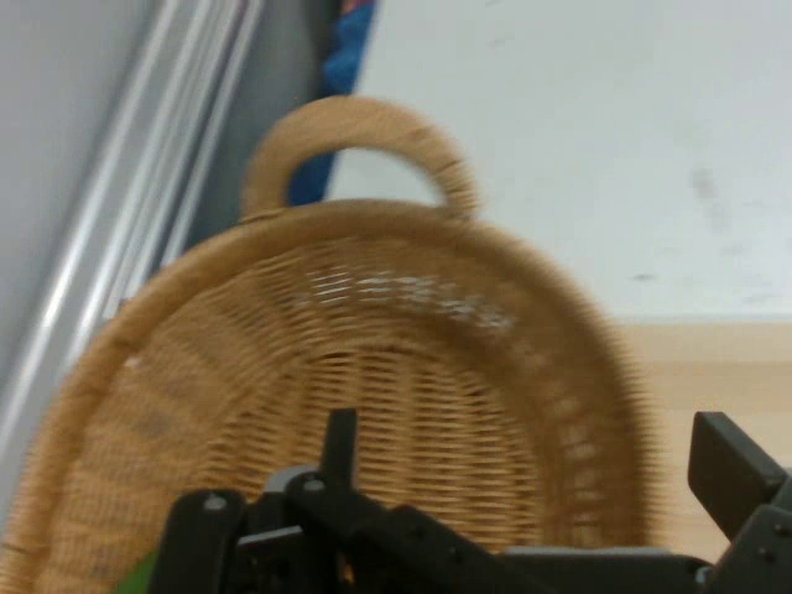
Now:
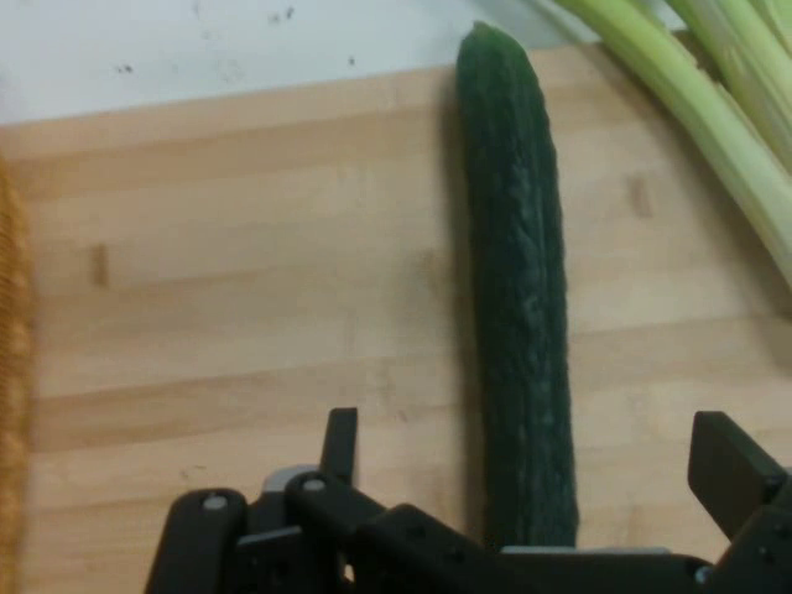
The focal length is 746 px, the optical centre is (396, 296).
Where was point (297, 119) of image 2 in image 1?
out of view
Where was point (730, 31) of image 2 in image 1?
out of view
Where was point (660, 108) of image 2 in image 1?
out of view
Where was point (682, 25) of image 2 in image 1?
out of view
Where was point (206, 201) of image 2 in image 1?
[770, 428]
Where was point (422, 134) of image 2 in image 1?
out of view
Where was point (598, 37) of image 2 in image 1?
out of view
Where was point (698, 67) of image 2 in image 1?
out of view
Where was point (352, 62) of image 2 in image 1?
out of view
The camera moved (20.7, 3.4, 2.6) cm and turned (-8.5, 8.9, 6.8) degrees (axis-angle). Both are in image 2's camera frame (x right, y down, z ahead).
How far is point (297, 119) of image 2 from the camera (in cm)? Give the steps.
Match in image 1: out of view, so can't triangulate
Depth by eye ≈ 35.8 cm
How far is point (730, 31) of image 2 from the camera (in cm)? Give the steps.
Match in image 1: out of view, so can't triangulate
Depth by eye ≈ 32.4 cm
